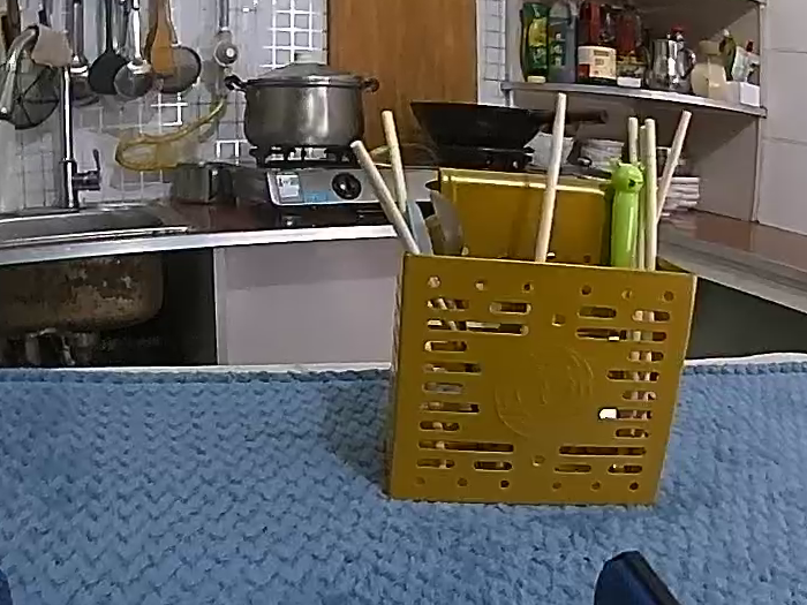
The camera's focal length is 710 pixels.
1. Between the blue towel at pixel (183, 553) and the image centre, which has the smaller pixel x-coordinate, the centre or the object?
the object
2. If someone blew on the blue towel at pixel (183, 553) from the side facing away from the middle of the photo, which way would it drift in the image, left or right?
right
